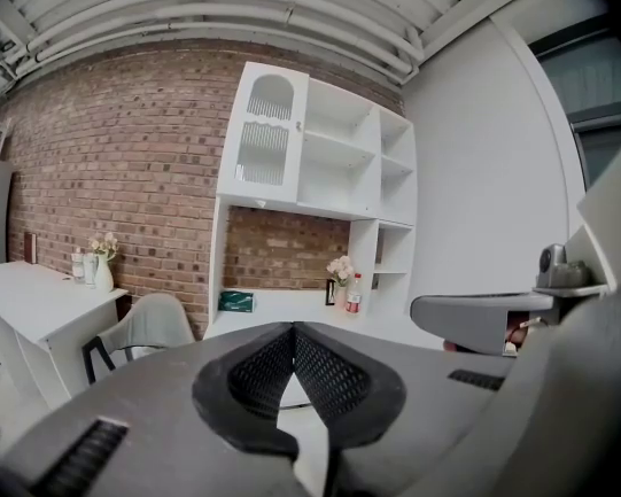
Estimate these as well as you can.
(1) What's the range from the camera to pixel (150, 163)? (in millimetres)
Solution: About 655 millimetres from the camera.
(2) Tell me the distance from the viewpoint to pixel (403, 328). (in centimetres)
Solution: Depth: 77.4 centimetres.
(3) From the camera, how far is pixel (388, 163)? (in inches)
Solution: Roughly 33.9 inches from the viewpoint.
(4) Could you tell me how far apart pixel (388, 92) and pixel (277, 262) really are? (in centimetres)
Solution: Roughly 177.6 centimetres.
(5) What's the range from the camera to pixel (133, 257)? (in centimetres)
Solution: Looks like 68.5 centimetres.
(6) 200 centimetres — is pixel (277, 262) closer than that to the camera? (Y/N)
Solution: Y
